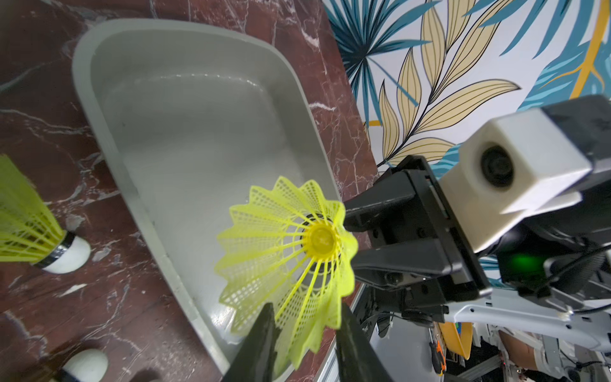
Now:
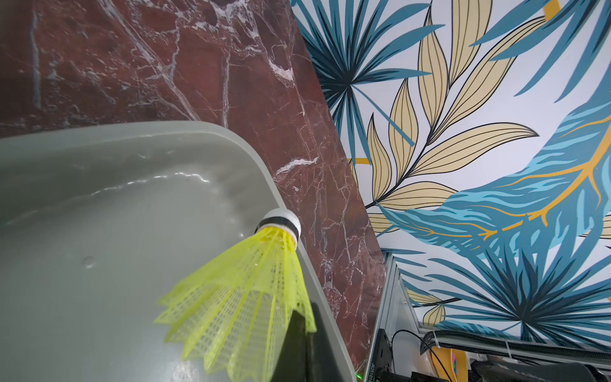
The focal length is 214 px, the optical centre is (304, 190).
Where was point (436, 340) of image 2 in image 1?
hidden
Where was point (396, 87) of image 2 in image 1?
[403, 55]
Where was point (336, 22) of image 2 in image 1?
[355, 4]
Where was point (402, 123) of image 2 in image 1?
[408, 86]
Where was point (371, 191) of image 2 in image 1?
[381, 150]
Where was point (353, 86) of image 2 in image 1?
[368, 57]
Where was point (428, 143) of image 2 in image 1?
[429, 102]
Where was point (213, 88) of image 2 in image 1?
[266, 40]
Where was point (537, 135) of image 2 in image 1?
[519, 88]
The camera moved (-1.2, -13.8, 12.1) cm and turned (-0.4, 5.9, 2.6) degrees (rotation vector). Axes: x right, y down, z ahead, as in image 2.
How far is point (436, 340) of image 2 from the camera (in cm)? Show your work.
In image 1: hidden, so can't triangulate
Depth by eye ≈ 66.4 cm
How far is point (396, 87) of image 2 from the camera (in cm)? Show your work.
In image 1: (403, 55)
Lens distortion: small, but non-square pixels can throw off triangulation
Depth by eye ≈ 45.9 cm
